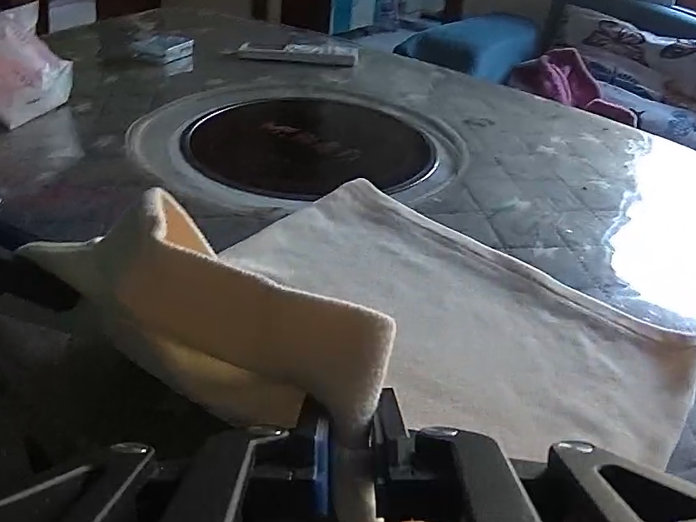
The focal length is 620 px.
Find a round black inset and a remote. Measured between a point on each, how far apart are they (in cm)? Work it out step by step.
Round black inset: pixel (285, 148), depth ≈ 56.6 cm
Remote: pixel (331, 54), depth ≈ 79.3 cm
Gap in the image plane ≈ 17.0 cm
Depth gap = 79.3 − 56.6 = 22.7 cm
Straight-line distance = √(gap in the image plane² + depth gap²) = √(17.0² + 22.7²) = 28.4 cm
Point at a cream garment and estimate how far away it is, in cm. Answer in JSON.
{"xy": [507, 355], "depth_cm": 33.5}
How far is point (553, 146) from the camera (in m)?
0.634
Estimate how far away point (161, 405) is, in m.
0.290
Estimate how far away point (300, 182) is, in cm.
51.1
